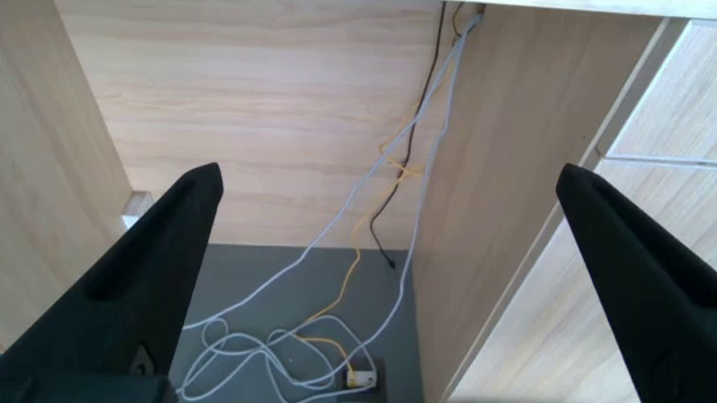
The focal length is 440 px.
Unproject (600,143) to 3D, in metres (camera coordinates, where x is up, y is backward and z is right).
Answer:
(0.052, -0.420, 0.222)

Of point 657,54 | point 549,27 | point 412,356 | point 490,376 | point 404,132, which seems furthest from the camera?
point 412,356

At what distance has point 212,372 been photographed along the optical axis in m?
1.117

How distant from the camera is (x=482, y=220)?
0.737 m

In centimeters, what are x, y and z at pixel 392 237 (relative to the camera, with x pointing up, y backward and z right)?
(-11.0, -132.1, 9.8)

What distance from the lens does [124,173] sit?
3.699 ft

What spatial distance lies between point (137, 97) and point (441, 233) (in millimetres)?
722

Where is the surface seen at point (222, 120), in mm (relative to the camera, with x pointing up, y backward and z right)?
(178, -1032, -307)

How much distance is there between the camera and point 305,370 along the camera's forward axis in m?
1.128

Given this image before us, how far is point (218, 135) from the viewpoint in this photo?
1.062 m

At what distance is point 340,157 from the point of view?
111.1 centimetres

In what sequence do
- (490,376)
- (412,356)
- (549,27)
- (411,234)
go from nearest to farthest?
(549,27), (490,376), (412,356), (411,234)

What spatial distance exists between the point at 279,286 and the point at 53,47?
2.469ft

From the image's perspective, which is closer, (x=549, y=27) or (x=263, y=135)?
(x=549, y=27)

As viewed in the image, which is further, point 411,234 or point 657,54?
point 411,234

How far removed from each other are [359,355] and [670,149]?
915 millimetres

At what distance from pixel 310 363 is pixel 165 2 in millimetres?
858

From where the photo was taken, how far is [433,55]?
35.75 inches

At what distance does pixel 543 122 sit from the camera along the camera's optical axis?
537 mm

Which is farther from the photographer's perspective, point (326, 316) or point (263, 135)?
point (326, 316)

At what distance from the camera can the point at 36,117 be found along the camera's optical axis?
82.2 centimetres

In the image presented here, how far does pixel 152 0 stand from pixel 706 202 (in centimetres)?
89.7

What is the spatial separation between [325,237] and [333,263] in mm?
81
